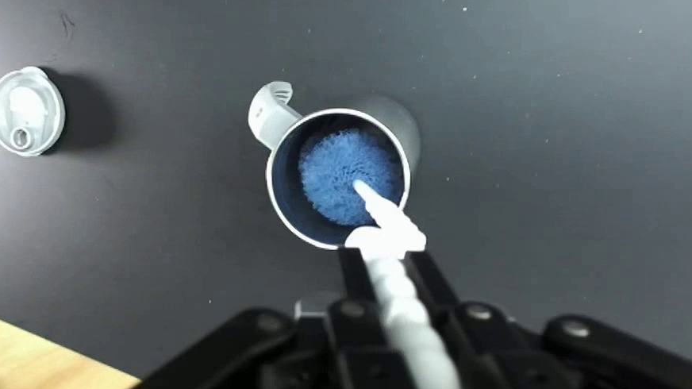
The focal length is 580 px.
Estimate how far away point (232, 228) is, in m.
0.618
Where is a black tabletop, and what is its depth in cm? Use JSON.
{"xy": [141, 196], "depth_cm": 63.3}
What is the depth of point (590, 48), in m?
0.504
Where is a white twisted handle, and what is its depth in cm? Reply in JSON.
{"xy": [408, 316], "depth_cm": 13.5}
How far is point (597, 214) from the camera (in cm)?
53.4
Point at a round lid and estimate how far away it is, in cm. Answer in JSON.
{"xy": [24, 113], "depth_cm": 62.7}
